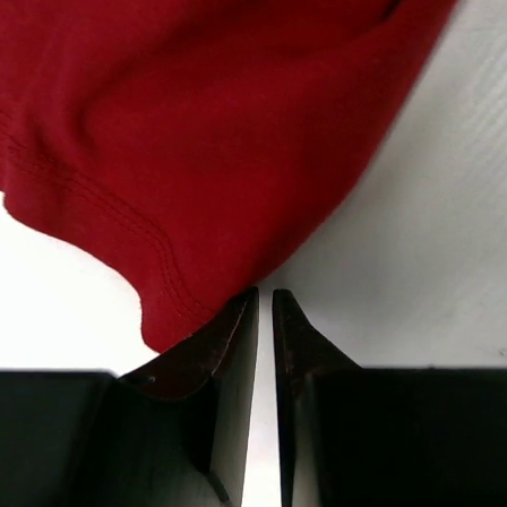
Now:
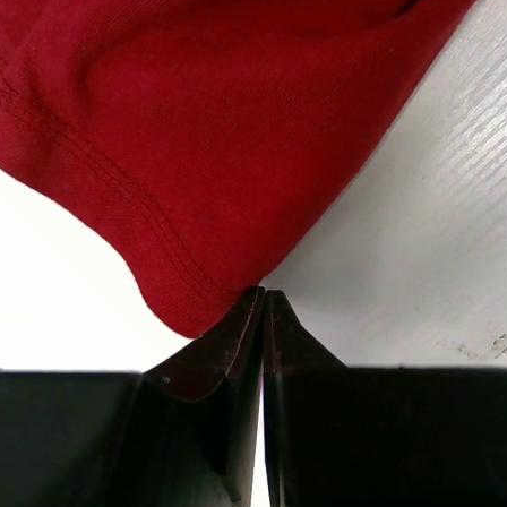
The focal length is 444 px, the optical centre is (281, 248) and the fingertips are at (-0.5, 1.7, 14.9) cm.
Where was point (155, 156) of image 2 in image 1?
[161, 192]
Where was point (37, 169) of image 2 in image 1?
[53, 217]
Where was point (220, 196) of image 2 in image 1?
[225, 225]
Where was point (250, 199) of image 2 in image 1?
[253, 222]
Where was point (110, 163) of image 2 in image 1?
[121, 203]
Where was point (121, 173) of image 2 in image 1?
[132, 211]
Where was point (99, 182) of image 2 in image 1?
[112, 222]
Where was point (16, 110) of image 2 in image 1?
[25, 164]
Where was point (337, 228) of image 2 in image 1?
[347, 238]
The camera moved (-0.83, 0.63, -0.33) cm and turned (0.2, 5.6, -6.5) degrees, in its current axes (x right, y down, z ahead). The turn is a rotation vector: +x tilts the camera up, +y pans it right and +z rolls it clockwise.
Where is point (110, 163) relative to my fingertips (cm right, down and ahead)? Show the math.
Same point in image 1: (121, 203)
Lens distortion: small
Without the rotation = (121, 203) rotated by (-0.2, -5.6, 6.5) degrees = (77, 182)
Disparity in x = 77 - 110 = -33 px
Pixels from centre = 77 - 281 = -204 px
Depth = (focal length * move right - pixels from centre * move ahead) / disparity = (444 * (-0.83) - (-204) * (-0.33)) / (-33) = (-368.52 - 67.32) / (-33) = -435.84 / (-33) = 13.2 cm
Right of the camera = (x - centre x) * depth / focal length = (110 - 281) * 13.2 / 444 = -5.1 cm
Down from the camera = (y - centre y) * depth / focal length = (163 - 248) * 13.2 / 444 = -2.5 cm
From the fingertips = (right, down, depth) - fingertips = (-5.1, -2.5, 13.2) - (-0.5, 1.7, 14.9) = (-4.6, -4.2, -1.7) cm
Would the fingertips close on that exact spot? no
